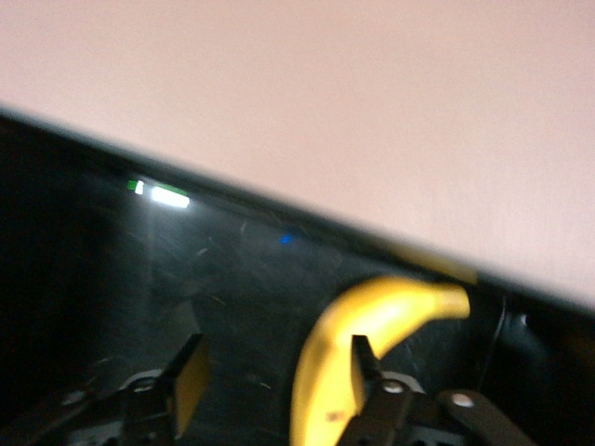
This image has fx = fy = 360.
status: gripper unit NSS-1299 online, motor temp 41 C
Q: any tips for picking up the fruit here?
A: Grip it gently around the middle with low force so it doesn't bruise.
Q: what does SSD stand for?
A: Solid-state drive
Q: Is the gap between the camera and the banana at [390, 316] smaller than 10 cm? Return JSON.
A: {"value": false}
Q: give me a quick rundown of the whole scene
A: A yellow banana is on a dark, glossy surface with a few scratches and light reflections. Black gripper fingers show along the bottom edge, one of them in front of the banana. The upper part of the view is a plain pale pink surface.
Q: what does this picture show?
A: A close-up wrist view of a gripper right by a banana on a shiny black surface, with a pale pink area above.
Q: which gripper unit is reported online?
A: Unit NSS-1299 is online.
